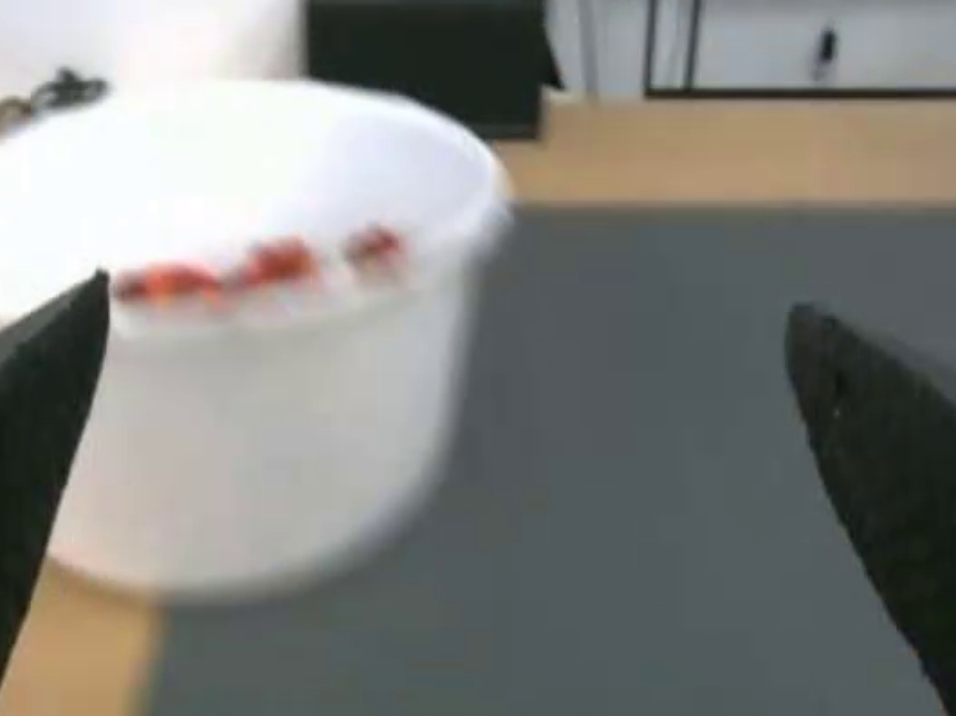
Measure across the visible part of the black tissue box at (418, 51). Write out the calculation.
True size ≈ 19.3 cm
Endpoints: (306, 49), (549, 55)
Size in the image = √((549 − 306)² + (55 − 49)²) = 243 px
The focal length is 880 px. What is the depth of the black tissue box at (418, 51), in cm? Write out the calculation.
Distance = focal length × true size ÷ size in the image = 880 × 19.3 ÷ 243 = 69.9 cm
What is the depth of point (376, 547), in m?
0.34
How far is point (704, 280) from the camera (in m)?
0.52
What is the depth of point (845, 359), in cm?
11.1
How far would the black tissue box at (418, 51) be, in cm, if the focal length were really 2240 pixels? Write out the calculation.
Distance = focal length × true size ÷ size in the image = 2240 × 19.3 ÷ 243 = 177.9 cm
